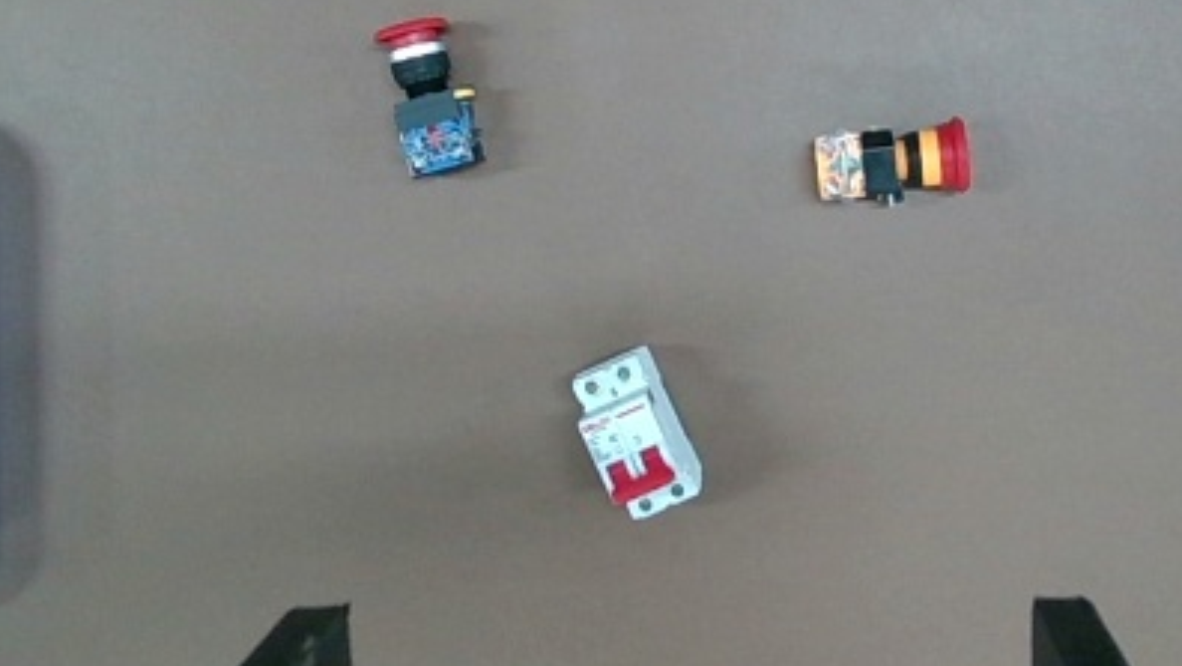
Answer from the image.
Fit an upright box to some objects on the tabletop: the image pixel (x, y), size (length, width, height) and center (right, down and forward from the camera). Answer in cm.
- white circuit breaker: [634, 437], [7.7, 4.1, 7.0], [2.6, 4.7, 59.1] cm
- small electronic component: [437, 126], [7.8, 3.9, 2.9], [-7.9, -12.2, 60.4] cm

